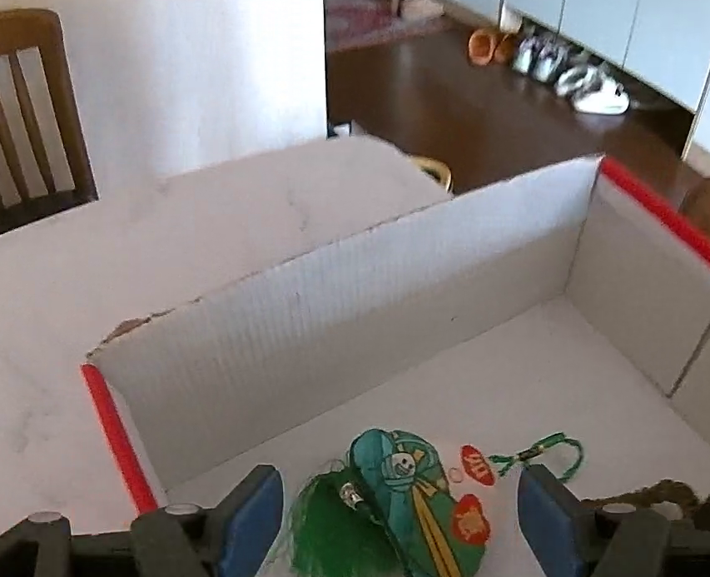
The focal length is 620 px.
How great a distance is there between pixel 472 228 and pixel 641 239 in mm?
97

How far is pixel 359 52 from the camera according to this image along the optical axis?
7.921ft

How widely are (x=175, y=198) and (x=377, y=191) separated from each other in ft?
0.52

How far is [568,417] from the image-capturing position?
0.33 meters

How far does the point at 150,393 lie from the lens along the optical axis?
0.25 metres

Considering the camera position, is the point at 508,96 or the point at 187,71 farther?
the point at 508,96

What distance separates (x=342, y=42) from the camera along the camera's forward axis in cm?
244.3

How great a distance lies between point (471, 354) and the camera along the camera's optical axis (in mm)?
364

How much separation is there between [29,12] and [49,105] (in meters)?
0.18

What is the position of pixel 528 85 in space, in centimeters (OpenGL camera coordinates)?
(65.3, 78.7, -224.4)

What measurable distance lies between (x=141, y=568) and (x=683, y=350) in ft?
1.03

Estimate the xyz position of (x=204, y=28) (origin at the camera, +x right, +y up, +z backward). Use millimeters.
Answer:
(-294, 500, -1106)

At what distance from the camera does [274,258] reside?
1.399ft

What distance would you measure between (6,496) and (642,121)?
228.9cm

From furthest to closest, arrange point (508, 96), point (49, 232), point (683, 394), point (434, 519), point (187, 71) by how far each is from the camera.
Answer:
1. point (508, 96)
2. point (187, 71)
3. point (49, 232)
4. point (683, 394)
5. point (434, 519)

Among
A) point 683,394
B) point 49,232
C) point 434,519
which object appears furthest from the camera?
point 49,232

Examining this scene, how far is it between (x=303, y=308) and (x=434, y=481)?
0.10 metres

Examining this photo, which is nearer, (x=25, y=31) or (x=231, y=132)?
(x=25, y=31)

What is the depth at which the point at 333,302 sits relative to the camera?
28.7 centimetres

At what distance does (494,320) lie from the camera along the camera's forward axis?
1.217 feet

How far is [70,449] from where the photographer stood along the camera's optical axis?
12.69 inches

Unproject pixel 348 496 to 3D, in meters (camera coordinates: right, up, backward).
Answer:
(-0.004, -0.093, -0.269)

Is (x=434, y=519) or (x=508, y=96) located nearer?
(x=434, y=519)
